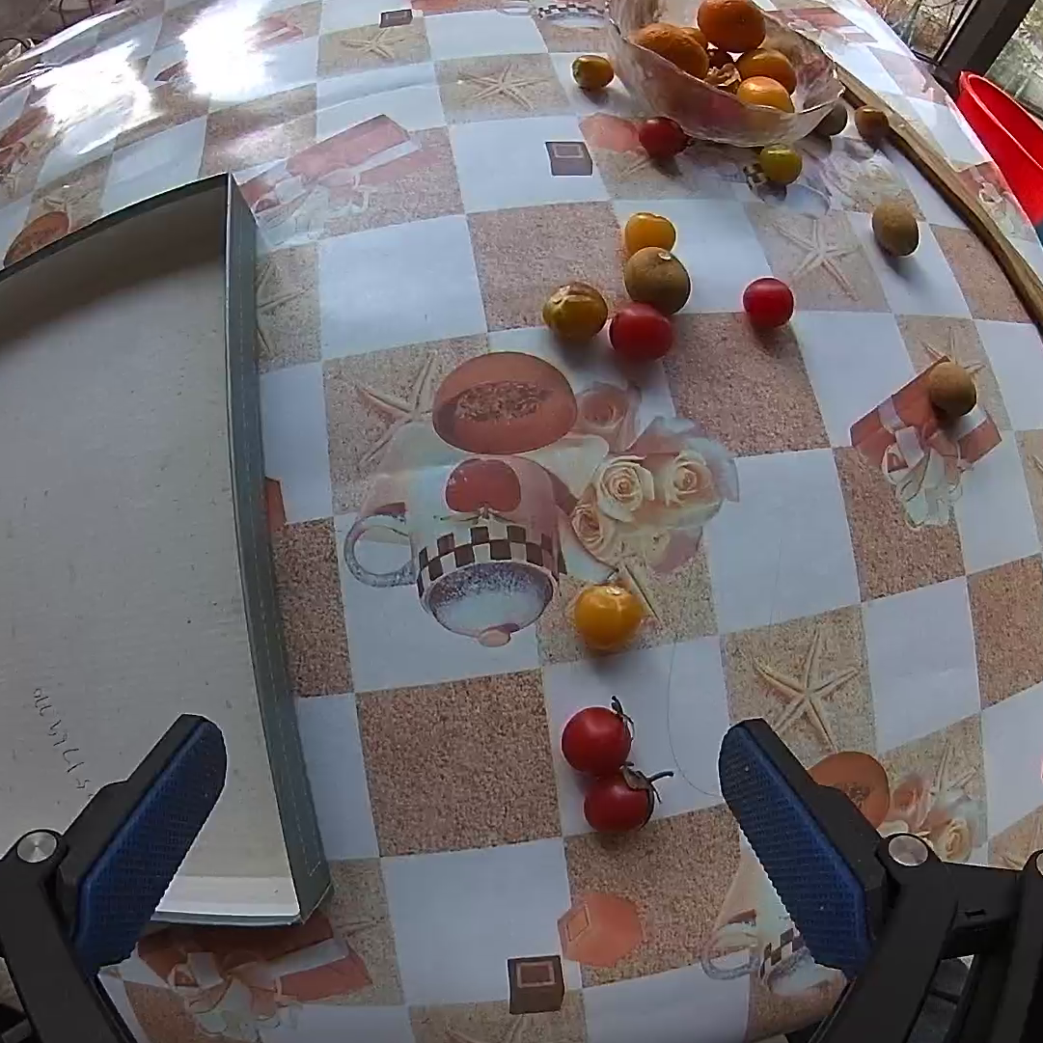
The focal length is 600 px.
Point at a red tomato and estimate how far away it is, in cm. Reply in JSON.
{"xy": [637, 332], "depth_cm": 19.8}
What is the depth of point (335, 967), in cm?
18.0
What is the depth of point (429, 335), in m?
0.219
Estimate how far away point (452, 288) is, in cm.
22.2
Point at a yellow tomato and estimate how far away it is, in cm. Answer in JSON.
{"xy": [605, 615], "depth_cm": 18.5}
